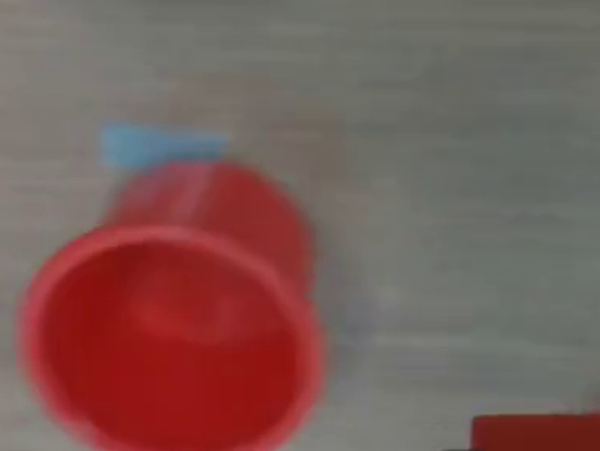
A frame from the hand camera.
What's the camera depth reading for point (200, 156)? Answer in centimetres. Return JSON. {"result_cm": 36.1}
What's the z-distance of the red cup at (169, 340) from the camera? Answer in centimetres. Return JSON. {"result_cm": 38.9}
Has point (346, 177) got more than 70 centimetres of space between it and the camera? Return JSON. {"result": false}
Can you measure point (332, 253) to the red cup at (169, 340)? Answer in centimetres. Return JSON. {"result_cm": 7.3}
Next, the distance between point (334, 165) and point (200, 156). Answer in centimetres. Return JSON. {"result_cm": 4.9}
What depth does the camera see point (332, 253) at? Answer in centimetres. Return JSON. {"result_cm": 37.5}
Please report the distance between the lens and point (123, 359). Answer in centimetres. Return JSON. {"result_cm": 36.7}
Distance from point (159, 54) to point (123, 359)? Answer in centimetres. Return JSON. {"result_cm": 11.3}
